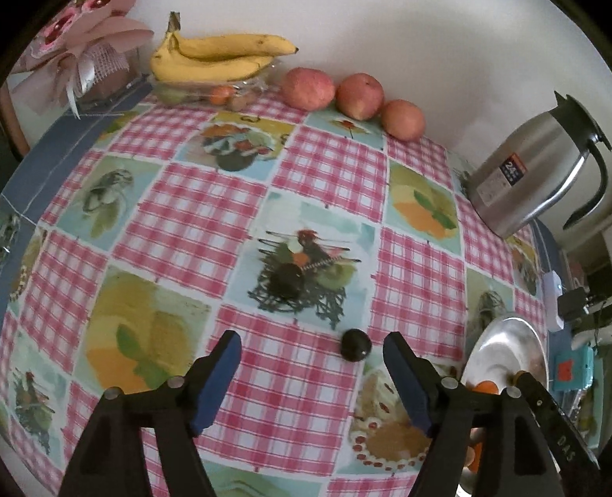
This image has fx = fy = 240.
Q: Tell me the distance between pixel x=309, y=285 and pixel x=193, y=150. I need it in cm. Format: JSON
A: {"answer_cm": 20.2}
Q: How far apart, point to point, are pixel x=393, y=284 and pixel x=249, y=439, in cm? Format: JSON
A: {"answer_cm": 18.4}
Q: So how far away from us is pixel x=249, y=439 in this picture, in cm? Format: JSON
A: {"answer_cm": 13.3}
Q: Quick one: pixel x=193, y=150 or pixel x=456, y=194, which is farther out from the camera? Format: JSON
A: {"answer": "pixel x=456, y=194"}
